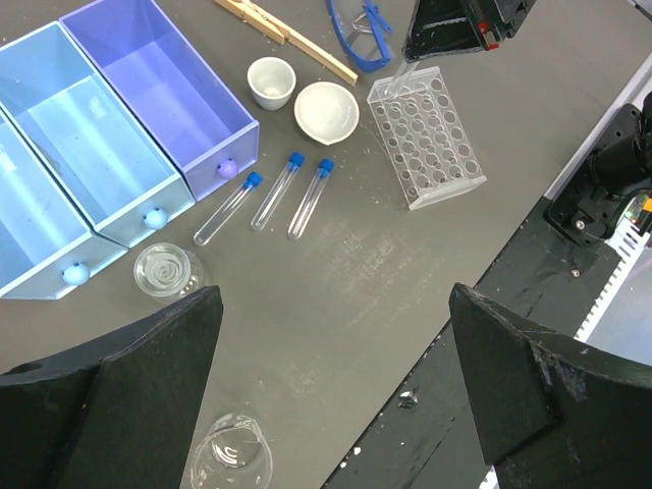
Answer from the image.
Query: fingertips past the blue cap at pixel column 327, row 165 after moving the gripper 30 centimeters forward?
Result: Yes.
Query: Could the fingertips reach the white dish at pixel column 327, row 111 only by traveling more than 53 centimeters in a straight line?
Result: No.
